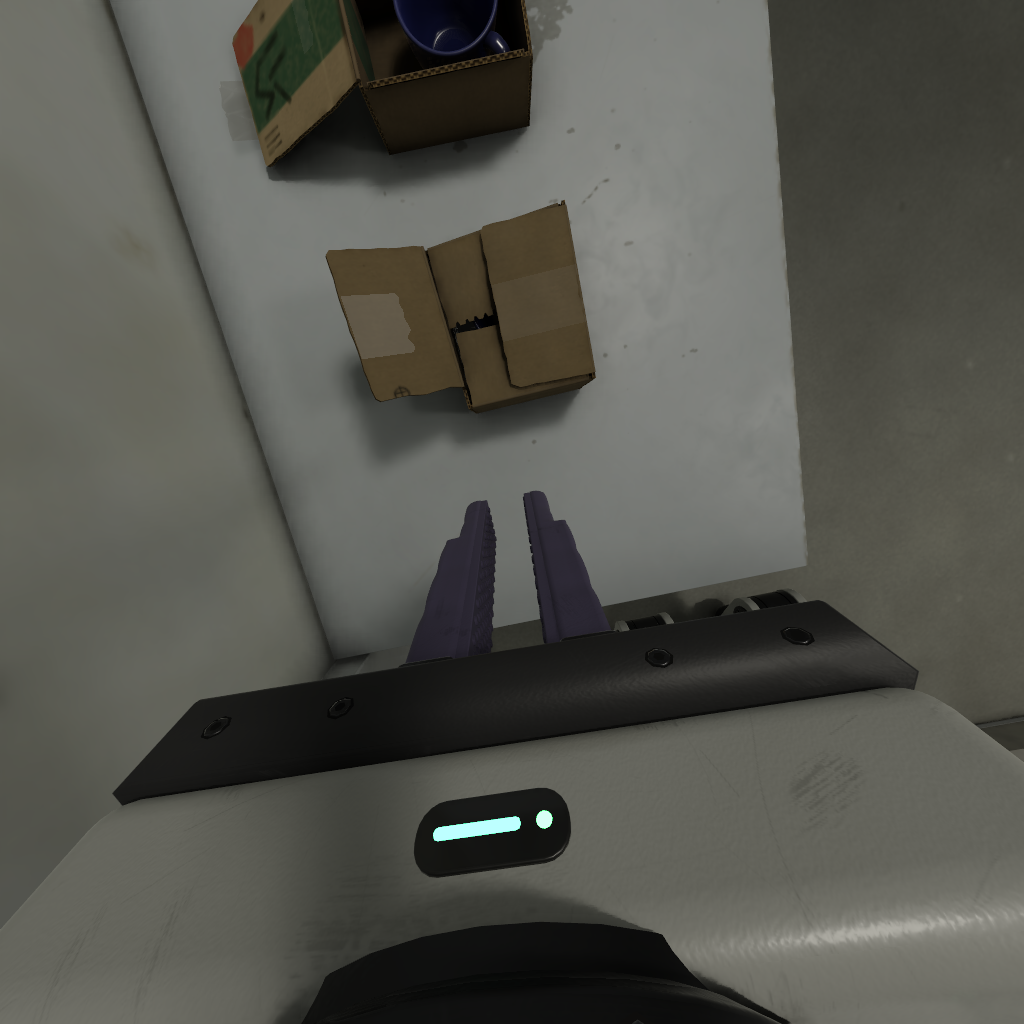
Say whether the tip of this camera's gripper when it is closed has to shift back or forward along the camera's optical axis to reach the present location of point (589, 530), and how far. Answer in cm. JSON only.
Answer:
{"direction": "forward", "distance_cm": 24.9}

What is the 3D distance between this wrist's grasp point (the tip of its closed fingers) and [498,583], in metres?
0.28

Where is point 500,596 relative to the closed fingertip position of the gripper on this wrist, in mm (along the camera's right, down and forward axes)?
(-13, 101, 266)

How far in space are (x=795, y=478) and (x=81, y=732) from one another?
64.2 centimetres

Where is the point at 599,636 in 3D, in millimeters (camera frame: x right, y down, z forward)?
(17, 25, 76)

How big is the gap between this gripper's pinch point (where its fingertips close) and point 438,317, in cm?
21.4

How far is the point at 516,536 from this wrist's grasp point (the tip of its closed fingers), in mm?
252

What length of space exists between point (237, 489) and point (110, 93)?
0.36 m

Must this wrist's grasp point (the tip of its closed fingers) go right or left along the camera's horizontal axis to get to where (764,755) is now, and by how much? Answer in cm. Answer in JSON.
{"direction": "right", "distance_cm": 3.4}

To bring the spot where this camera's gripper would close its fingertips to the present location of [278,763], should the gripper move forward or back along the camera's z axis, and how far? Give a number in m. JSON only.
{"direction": "back", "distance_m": 0.146}

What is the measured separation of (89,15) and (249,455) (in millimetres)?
391

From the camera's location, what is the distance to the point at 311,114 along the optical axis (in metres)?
0.33

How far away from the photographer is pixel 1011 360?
1.05 metres

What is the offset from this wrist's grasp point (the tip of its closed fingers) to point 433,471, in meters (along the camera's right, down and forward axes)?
(-0.089, -0.049, 0.236)

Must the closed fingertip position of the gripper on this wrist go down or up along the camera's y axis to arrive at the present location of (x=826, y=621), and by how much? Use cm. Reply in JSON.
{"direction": "down", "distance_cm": 1.7}

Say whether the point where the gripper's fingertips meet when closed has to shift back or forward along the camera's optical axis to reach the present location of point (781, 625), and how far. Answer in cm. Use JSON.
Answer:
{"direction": "back", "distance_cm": 13.8}

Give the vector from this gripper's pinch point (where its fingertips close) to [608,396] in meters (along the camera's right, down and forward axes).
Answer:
(0.108, -0.130, 0.219)

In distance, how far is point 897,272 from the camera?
39.62 inches

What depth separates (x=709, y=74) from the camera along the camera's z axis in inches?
14.52

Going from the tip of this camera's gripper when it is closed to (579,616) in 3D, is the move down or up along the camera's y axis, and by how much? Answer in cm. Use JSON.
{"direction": "down", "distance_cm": 2.4}
